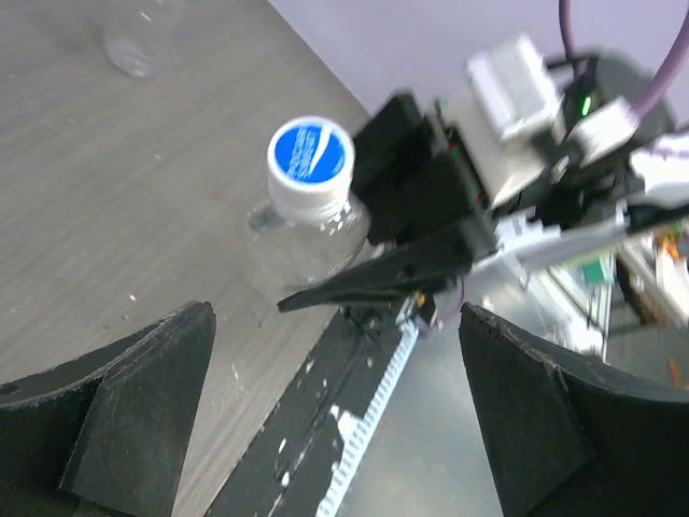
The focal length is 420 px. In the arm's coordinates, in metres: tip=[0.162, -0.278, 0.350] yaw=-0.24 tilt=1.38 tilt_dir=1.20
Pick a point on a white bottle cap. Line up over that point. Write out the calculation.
White bottle cap: at (309, 150)
Spot straight below the gripper: (144, 413)
Offset right in the picture: about -0.025 m, ignoring height (the point only appears right of the landing spot because of the viewpoint)
Offset up in the picture: about 0.045 m
Picture right, in the arm's axes = (cos(yaw), sin(yaw)) = (cos(-0.24), sin(-0.24)) = (0.971, -0.238)
Picture up, in the arm's axes = (-sin(yaw), cos(yaw)) = (0.238, 0.971)
Move = offset right * picture right + offset up * picture up = -0.025 * (0.971, -0.238) + 0.045 * (0.238, 0.971) = (-0.014, 0.050) m
Target = tip + move = (0.162, -0.278) + (-0.014, 0.050) = (0.148, -0.228) m
Length of the move = sqrt((-0.014)^2 + 0.050^2) = 0.052 m
Lined up before the move (within 0.02 m)? 0.052 >= 0.02, so no
